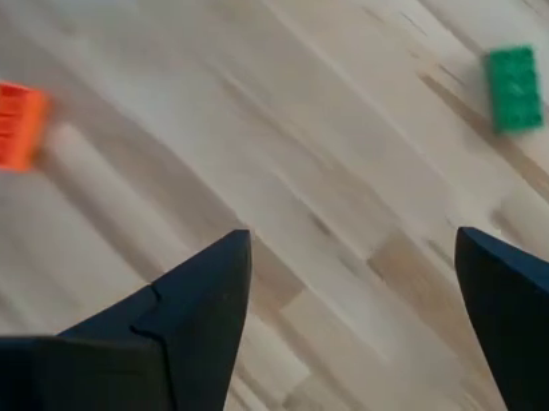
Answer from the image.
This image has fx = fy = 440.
**Question:** What's the physical length of the green block @ (512, 68)?
A. 0.125 meters B. 0.061 meters
**Answer:** B

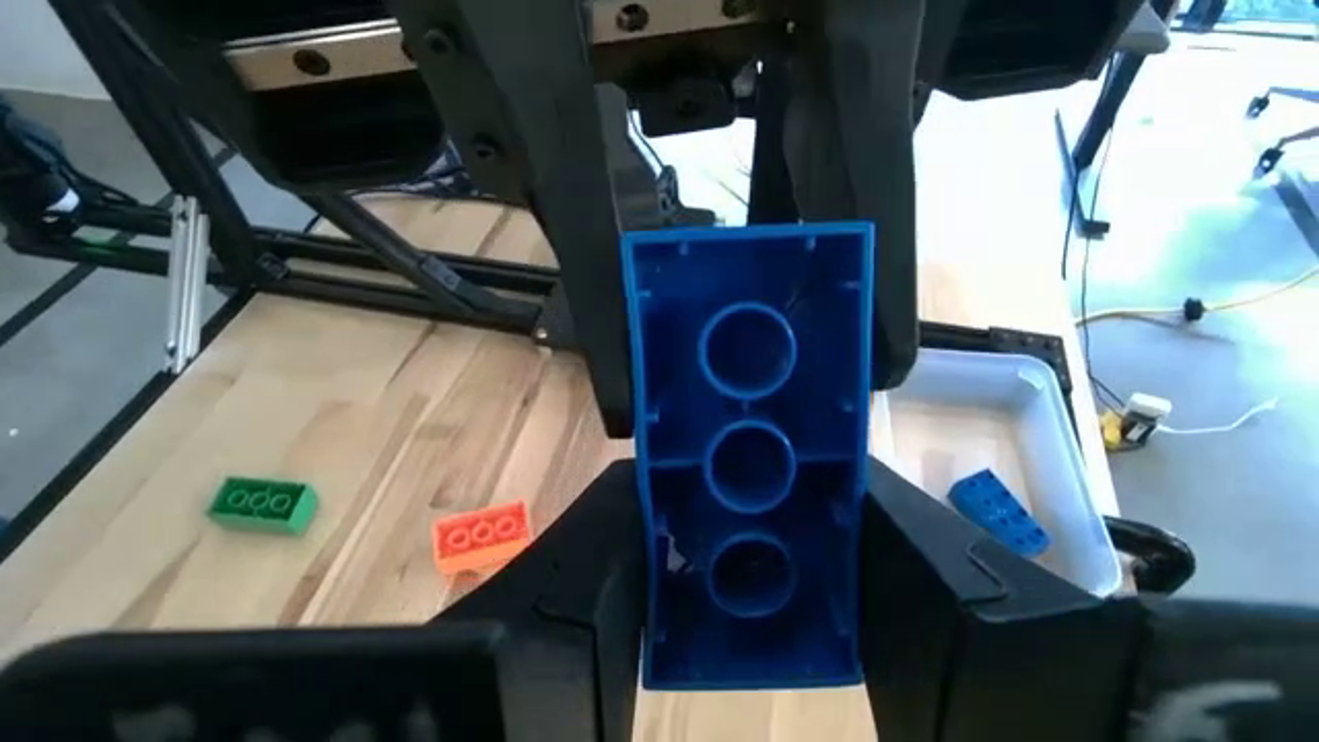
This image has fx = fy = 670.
**Question:** What's the physical length of the blue block @ (749, 297)?
A. 0.014 meters B. 0.030 meters C. 0.061 meters
**Answer:** C

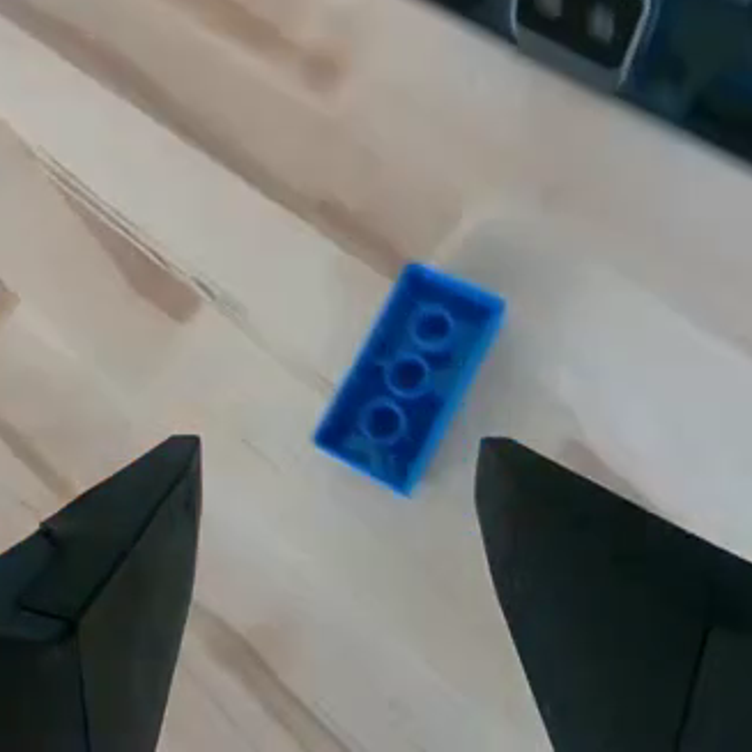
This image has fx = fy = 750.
**Question:** What's the physical length of the small blue studded plastic brick @ (398, 398)?
A. 0.031 meters B. 0.065 meters
**Answer:** B

